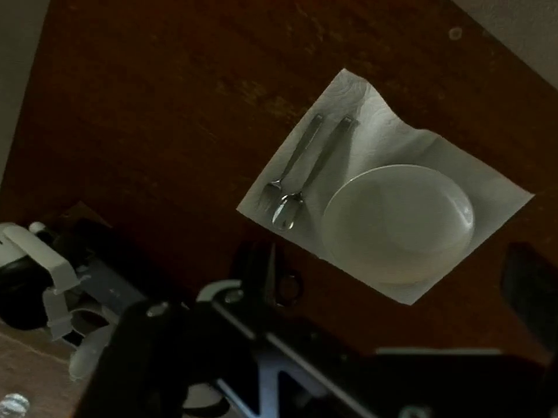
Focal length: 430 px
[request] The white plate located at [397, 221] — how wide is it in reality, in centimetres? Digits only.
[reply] 21.5
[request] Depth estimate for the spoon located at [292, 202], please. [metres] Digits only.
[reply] 0.629
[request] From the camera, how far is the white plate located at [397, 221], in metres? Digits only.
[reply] 0.634
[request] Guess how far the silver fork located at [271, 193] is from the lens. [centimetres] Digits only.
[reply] 63.5
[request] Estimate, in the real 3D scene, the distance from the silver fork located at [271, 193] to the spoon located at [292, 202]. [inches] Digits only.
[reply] 1.4
